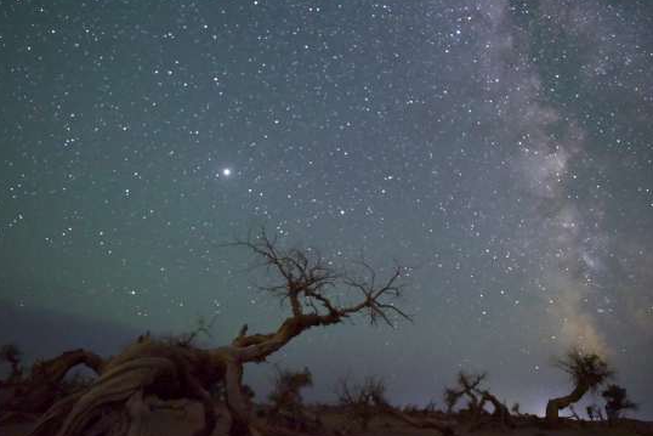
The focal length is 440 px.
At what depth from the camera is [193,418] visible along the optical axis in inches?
646

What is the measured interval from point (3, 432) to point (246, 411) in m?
6.17

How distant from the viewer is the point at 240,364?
36.3ft

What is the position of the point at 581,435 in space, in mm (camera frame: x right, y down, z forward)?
(10399, 8920, 17102)

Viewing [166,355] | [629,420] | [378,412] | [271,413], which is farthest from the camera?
[629,420]

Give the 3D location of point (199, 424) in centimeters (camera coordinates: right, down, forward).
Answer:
(-428, 713, 1517)

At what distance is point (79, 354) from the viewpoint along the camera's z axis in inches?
423

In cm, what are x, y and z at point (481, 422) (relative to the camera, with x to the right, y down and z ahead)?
(708, 940, 1947)

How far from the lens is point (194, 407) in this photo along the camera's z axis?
63.7 ft

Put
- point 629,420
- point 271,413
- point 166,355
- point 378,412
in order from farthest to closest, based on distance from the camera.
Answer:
1. point 629,420
2. point 378,412
3. point 271,413
4. point 166,355

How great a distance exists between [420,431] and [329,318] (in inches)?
260

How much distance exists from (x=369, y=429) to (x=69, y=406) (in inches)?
467

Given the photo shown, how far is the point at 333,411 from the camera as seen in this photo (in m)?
26.9

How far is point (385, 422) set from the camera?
19.8 meters

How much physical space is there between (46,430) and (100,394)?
82cm

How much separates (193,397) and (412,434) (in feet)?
27.5

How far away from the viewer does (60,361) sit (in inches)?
422

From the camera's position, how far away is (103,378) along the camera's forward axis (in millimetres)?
7921

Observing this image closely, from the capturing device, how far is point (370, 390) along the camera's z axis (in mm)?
16403

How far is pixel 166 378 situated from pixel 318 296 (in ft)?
16.4

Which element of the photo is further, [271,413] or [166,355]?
[271,413]

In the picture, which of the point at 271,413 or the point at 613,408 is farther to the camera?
the point at 613,408
